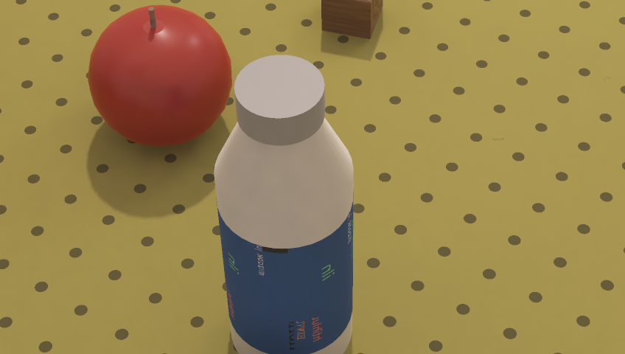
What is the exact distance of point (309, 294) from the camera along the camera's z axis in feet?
1.635

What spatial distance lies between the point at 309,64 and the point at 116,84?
0.150 m

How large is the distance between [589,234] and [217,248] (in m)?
0.160

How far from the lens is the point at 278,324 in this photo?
0.510 metres

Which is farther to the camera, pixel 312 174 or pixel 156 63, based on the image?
pixel 156 63

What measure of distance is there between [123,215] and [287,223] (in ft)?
0.486

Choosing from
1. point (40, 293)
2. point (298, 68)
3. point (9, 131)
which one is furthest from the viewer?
point (9, 131)

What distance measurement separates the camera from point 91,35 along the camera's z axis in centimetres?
67.2

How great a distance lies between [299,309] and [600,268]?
0.467 ft

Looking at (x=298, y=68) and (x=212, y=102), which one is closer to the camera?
(x=298, y=68)

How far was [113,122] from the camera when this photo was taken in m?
0.595

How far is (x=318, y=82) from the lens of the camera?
1.483ft

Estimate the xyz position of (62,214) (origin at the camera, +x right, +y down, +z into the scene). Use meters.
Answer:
(-0.109, 0.017, 0.595)

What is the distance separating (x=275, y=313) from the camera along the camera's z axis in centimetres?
50.5

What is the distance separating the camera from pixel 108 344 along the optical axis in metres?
0.549

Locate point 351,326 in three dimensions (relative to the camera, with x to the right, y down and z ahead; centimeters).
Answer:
(1.5, 6.0, 54.4)

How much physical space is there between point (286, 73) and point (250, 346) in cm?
12.6

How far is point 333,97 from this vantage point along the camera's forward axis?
2.101ft

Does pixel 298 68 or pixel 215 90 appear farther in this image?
pixel 215 90

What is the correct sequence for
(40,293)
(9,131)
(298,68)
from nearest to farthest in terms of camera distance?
(298,68) < (40,293) < (9,131)

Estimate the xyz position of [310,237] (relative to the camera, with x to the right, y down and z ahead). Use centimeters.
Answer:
(-0.1, 2.1, 47.5)

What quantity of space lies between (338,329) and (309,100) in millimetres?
117

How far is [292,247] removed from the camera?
47.6 cm
